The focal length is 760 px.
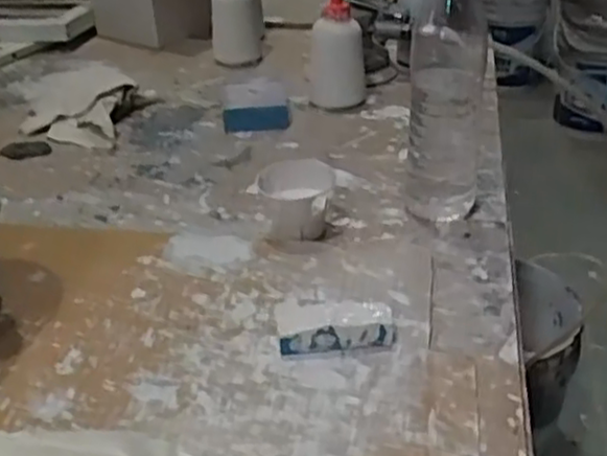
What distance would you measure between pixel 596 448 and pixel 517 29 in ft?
5.802

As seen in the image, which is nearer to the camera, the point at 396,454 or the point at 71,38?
the point at 396,454

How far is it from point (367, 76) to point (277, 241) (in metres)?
0.352

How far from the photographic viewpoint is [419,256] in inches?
22.88

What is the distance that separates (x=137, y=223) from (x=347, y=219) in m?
0.177

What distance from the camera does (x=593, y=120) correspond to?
8.307 feet

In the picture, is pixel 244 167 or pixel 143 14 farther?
pixel 143 14

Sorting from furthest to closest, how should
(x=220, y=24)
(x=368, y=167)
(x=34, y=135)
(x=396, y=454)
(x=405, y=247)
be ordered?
1. (x=220, y=24)
2. (x=34, y=135)
3. (x=368, y=167)
4. (x=405, y=247)
5. (x=396, y=454)

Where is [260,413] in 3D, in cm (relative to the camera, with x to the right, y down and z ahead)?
(-2.5, 10.9, 44.6)

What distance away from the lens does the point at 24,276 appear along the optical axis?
575mm

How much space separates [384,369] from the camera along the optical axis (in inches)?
18.65

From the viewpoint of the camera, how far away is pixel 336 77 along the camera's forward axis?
837 millimetres

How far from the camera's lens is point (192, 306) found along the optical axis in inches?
21.06

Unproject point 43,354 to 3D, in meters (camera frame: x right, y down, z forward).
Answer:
(-0.169, 0.082, 0.495)

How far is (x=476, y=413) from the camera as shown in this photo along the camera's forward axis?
1.448ft

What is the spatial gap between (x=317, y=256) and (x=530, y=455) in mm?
221

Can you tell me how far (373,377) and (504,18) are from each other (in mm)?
2409

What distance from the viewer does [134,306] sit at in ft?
1.766

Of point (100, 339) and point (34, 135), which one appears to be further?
point (34, 135)

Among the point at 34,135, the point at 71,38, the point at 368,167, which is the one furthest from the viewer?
the point at 71,38

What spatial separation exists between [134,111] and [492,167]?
0.402 metres

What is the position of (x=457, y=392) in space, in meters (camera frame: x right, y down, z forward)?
(0.092, 0.099, 0.455)

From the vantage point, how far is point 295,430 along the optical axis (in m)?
0.435
